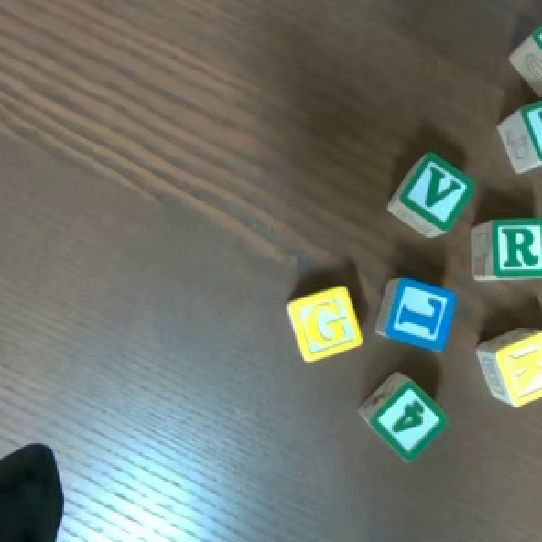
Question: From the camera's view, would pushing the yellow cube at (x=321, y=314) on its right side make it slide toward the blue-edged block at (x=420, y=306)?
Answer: No.

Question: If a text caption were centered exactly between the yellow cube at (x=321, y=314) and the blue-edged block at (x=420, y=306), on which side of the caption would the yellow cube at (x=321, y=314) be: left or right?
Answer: Left.

